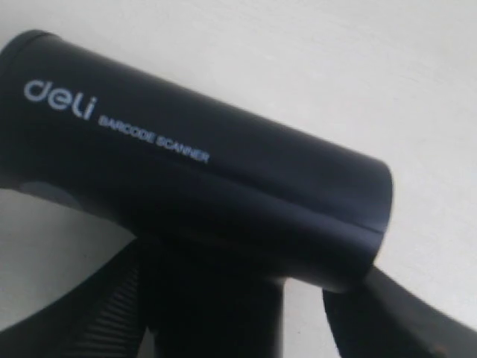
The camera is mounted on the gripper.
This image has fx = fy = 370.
**Question:** wrist camera: gripper needs up or down to point at the barcode scanner near (184, 168)? Reply in plain English.
**Answer:** It's up.

**Question:** How far should you strafe to line up with the barcode scanner near (184, 168)? Reply in plain English.
**Answer:** Maybe 1.3cm left.

